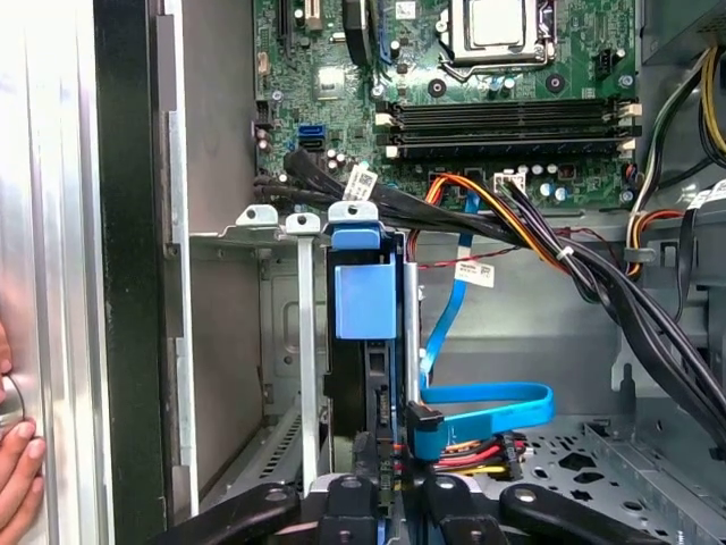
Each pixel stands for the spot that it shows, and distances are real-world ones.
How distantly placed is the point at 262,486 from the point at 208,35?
0.219 meters

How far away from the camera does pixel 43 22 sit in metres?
0.326

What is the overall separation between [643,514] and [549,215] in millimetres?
174

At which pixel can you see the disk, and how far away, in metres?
[365,304], 0.157 metres

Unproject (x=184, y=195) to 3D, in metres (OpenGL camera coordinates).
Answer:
(-0.060, 0.028, -0.151)

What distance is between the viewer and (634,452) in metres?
0.273

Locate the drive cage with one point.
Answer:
[297,376]

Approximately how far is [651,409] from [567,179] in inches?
6.02

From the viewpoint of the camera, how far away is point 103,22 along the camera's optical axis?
0.468ft

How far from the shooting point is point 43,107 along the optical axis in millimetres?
328

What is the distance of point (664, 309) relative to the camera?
233mm

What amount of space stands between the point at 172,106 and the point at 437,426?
132mm

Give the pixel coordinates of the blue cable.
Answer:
(488, 397)

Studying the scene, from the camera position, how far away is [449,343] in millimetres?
313

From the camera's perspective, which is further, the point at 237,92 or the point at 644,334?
the point at 237,92

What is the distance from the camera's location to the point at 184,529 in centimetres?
9.2

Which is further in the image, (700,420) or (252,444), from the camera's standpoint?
(252,444)

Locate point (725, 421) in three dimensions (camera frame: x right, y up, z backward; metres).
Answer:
(0.144, -0.057, -0.176)

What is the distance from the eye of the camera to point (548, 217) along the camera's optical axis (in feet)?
0.965
